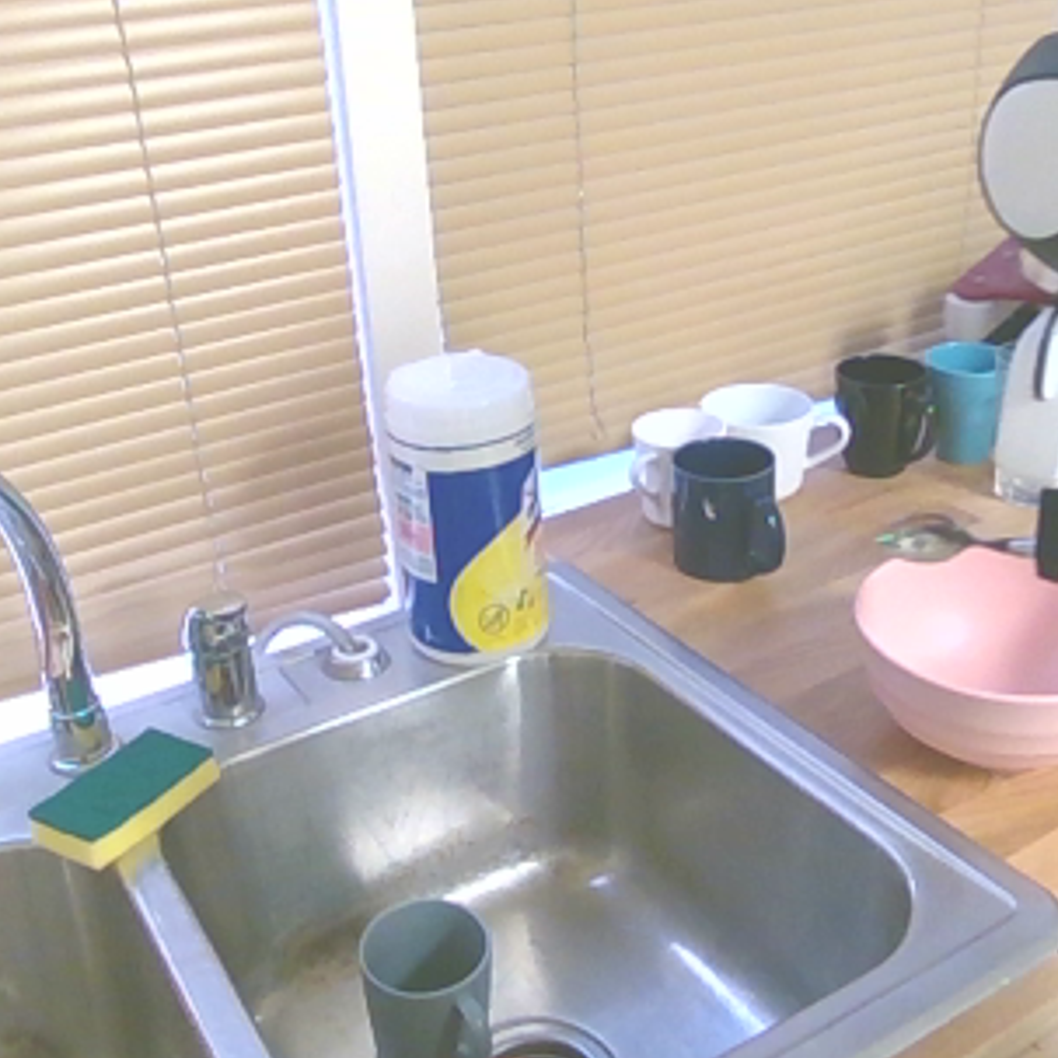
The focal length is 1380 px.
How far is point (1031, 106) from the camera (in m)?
0.549
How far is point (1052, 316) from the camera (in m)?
0.642
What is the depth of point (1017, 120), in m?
0.555
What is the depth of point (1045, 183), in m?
0.547
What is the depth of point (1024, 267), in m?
0.706
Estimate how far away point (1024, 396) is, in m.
0.660
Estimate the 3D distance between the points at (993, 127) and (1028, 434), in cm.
16.2
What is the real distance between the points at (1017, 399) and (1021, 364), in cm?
1.7
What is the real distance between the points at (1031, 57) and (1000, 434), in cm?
19.0
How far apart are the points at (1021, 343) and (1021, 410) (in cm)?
3.2
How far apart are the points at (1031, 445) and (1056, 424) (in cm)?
1.6
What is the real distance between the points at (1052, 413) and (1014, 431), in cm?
2.1
